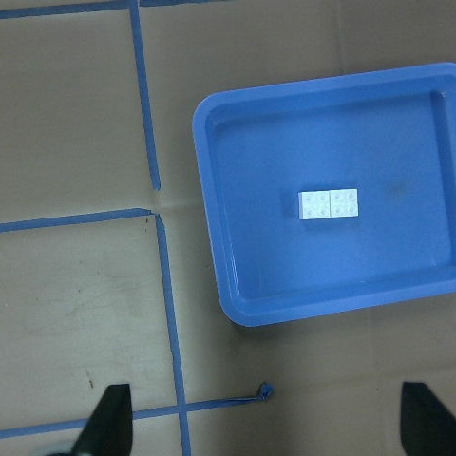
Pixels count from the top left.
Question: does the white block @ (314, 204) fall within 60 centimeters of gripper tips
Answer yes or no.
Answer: yes

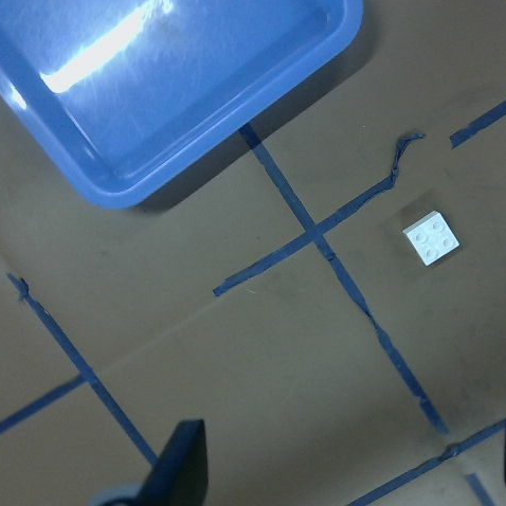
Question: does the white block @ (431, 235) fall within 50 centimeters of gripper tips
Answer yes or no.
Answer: yes

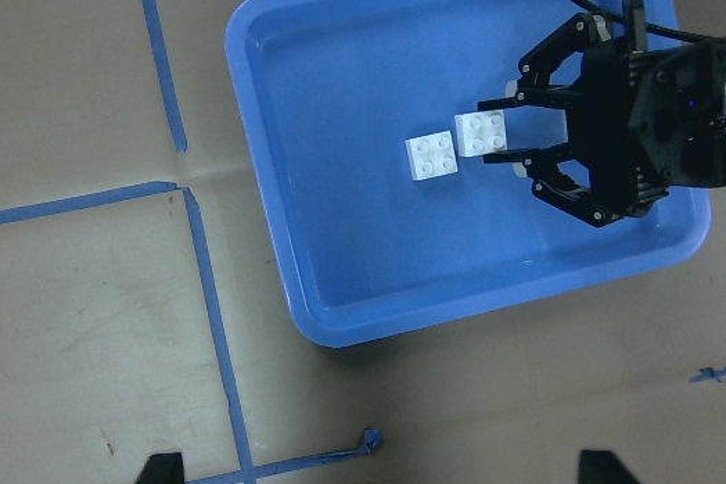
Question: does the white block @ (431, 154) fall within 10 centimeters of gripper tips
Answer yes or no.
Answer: no

